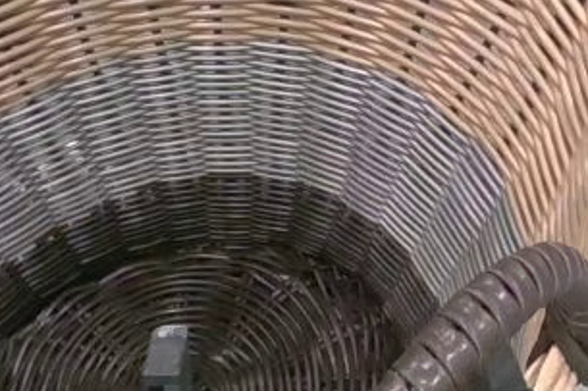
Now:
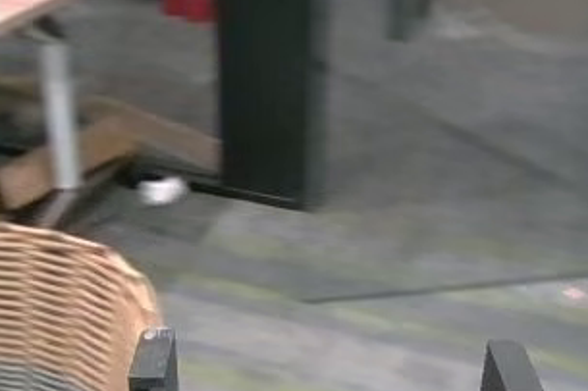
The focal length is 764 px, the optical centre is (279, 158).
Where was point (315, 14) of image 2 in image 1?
out of view
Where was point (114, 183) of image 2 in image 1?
out of view
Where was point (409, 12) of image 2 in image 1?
out of view
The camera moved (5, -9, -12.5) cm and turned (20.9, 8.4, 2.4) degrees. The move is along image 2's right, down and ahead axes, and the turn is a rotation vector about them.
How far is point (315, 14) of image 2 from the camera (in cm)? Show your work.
In image 1: out of view, so can't triangulate
Depth ~ 181.0 cm
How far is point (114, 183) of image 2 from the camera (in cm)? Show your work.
In image 1: out of view, so can't triangulate
Depth ~ 229.1 cm
